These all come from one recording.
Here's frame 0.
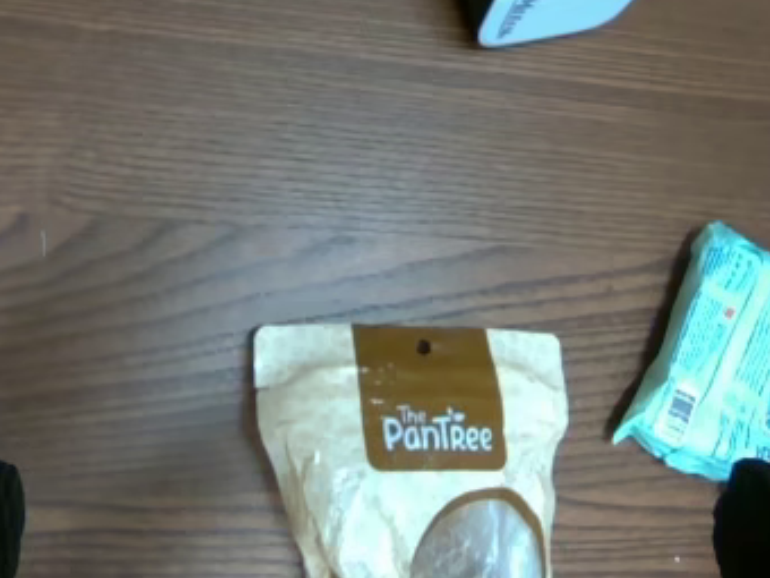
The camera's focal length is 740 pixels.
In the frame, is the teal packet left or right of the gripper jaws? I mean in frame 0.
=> right
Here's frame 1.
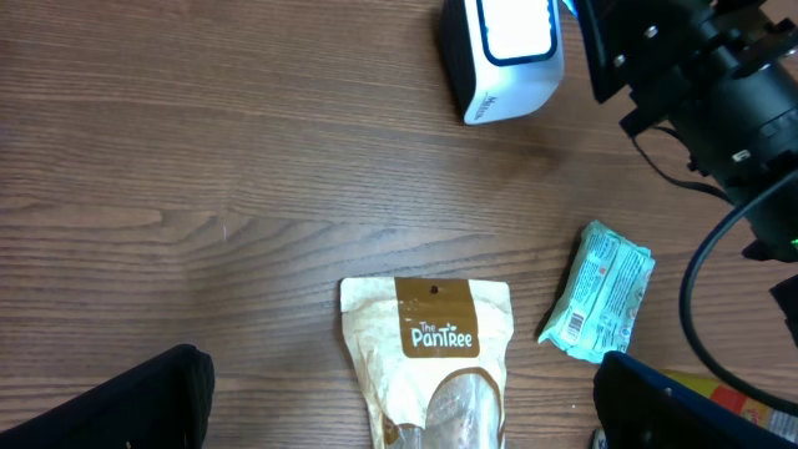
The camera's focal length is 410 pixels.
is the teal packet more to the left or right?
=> right
